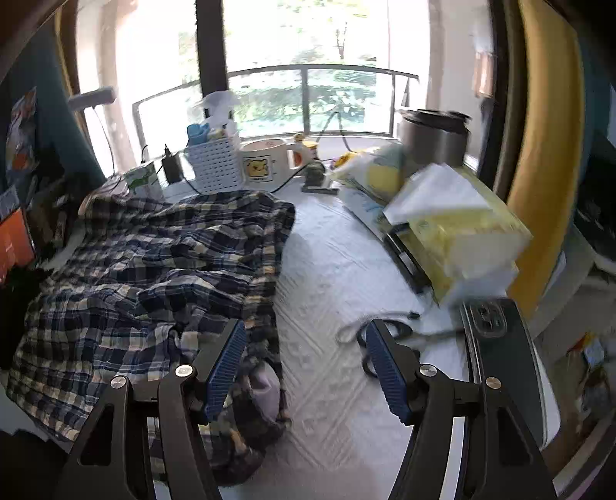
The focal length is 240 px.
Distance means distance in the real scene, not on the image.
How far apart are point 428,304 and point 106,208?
0.598m

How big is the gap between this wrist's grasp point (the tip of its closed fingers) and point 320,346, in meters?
0.075

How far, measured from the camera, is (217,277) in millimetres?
219

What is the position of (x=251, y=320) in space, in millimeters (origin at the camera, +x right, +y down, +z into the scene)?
(-44, 46, 184)

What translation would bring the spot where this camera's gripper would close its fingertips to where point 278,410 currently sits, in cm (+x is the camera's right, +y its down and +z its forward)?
(-1.9, 6.2, 0.7)

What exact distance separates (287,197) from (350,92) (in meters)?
1.856

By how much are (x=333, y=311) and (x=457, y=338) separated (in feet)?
0.412

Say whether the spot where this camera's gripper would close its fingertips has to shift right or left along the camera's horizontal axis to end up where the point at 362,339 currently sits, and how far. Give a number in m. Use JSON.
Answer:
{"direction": "right", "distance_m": 0.048}

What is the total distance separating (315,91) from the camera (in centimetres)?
158.5

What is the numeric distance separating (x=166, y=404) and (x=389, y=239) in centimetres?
27.3

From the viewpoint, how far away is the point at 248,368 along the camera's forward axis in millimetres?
145

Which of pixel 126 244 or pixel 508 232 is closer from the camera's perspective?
pixel 508 232

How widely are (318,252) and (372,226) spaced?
0.268 ft

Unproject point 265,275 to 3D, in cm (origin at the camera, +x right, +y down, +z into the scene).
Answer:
(-3.9, 1.2, 23.3)

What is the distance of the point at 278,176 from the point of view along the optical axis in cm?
43.7

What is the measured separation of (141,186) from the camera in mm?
384

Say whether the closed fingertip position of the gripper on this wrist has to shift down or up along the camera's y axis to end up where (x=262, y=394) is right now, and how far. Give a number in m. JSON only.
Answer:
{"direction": "down", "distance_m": 0.046}

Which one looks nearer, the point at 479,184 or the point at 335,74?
the point at 479,184

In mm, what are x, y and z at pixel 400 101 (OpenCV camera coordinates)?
(846, -1451, 1628)

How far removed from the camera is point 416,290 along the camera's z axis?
225 mm

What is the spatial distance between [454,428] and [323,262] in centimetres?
22.1

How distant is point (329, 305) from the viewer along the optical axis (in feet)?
0.744

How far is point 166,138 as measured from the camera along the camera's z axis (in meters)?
1.679

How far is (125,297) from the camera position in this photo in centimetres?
21.4

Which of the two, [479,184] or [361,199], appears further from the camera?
[361,199]

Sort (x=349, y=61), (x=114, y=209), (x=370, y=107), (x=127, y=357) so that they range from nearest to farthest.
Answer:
(x=127, y=357)
(x=114, y=209)
(x=349, y=61)
(x=370, y=107)

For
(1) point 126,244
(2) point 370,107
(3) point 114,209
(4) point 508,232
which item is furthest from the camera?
(2) point 370,107
